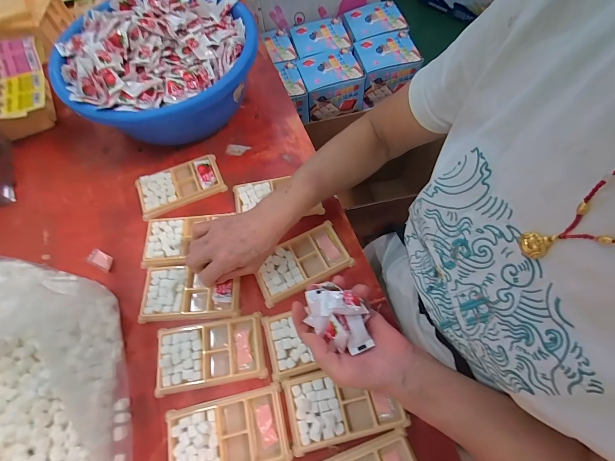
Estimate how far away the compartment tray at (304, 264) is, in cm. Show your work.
Opposite edges: (259, 285), (341, 242)
Actual size ≈ 13.6 cm
Size in pixels = √((341 − 259)² + (285 − 242)²) = 93 px
Focal length ≈ 300 px
Distance from the camera = focal length × actual size ÷ size in pixels = 300 × 13.6 ÷ 93 = 43.9 cm
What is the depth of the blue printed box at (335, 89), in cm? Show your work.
Opposite edges: (325, 51), (339, 115)
Actual size ≈ 19.8 cm
Size in pixels = √((339 − 325)² + (115 − 51)²) = 66 px
Distance from the camera = focal length × actual size ÷ size in pixels = 300 × 19.8 ÷ 66 = 90.0 cm
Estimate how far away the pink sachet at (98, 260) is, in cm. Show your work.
Opposite edges: (89, 253), (112, 266)
Actual size ≈ 3.9 cm
Size in pixels = √((112 − 89)² + (266 − 253)²) = 26 px
Distance from the camera = focal length × actual size ÷ size in pixels = 300 × 3.9 ÷ 26 = 45.0 cm
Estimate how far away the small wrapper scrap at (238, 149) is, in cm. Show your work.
Opposite edges: (226, 147), (250, 149)
Actual size ≈ 4.4 cm
Size in pixels = √((250 − 226)² + (149 − 147)²) = 24 px
Distance from the camera = focal length × actual size ÷ size in pixels = 300 × 4.4 ÷ 24 = 55.0 cm
